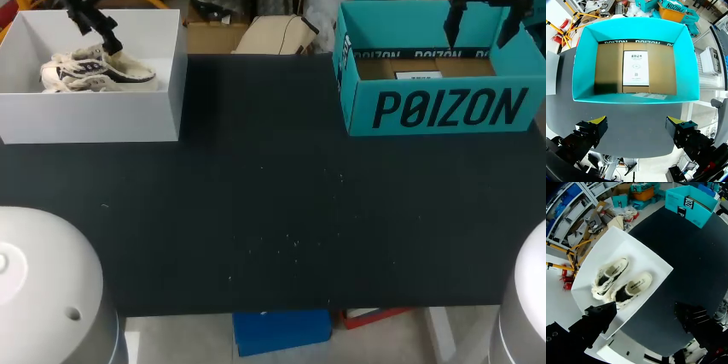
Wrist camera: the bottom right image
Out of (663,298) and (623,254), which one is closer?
(663,298)

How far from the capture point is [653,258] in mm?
289

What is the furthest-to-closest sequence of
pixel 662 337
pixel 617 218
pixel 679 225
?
pixel 617 218, pixel 679 225, pixel 662 337

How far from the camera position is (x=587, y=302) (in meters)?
0.337

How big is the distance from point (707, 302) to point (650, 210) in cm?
176.8

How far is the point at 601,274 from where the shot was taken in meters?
0.341

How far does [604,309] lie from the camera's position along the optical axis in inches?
2.97

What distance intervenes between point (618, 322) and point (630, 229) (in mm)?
1383

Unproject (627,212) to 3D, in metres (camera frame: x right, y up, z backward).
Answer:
(-0.204, 1.121, -1.174)

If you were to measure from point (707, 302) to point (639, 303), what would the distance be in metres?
0.356

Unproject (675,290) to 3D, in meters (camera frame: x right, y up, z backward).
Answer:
(0.171, -0.079, -0.324)

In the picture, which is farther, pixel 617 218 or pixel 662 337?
pixel 617 218

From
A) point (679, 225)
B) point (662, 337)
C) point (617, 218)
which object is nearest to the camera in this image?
point (662, 337)

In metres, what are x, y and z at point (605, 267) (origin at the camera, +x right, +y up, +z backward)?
(-0.143, 0.027, -0.342)

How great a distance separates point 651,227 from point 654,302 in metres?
0.402

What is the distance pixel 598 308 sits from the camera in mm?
75

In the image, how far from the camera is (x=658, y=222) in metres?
0.393

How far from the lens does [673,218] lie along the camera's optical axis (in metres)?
0.372

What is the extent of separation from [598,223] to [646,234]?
124.6 centimetres

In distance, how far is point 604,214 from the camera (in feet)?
3.989

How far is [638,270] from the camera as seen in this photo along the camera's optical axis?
37.4 centimetres

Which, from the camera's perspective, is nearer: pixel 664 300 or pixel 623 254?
pixel 664 300

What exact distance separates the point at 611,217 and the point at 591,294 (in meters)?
1.493
